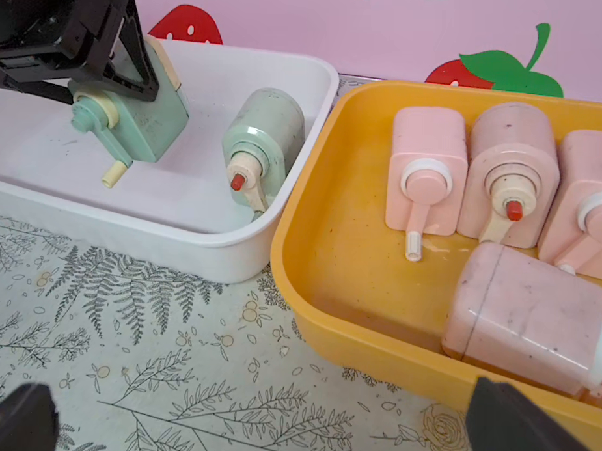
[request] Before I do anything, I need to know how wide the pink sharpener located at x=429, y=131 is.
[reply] Approx. 5.3 centimeters
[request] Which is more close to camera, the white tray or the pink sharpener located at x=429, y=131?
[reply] The pink sharpener
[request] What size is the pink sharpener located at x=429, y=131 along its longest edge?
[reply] Approx. 11.0 centimeters
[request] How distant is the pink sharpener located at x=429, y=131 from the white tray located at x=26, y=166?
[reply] Approx. 42.1 centimeters
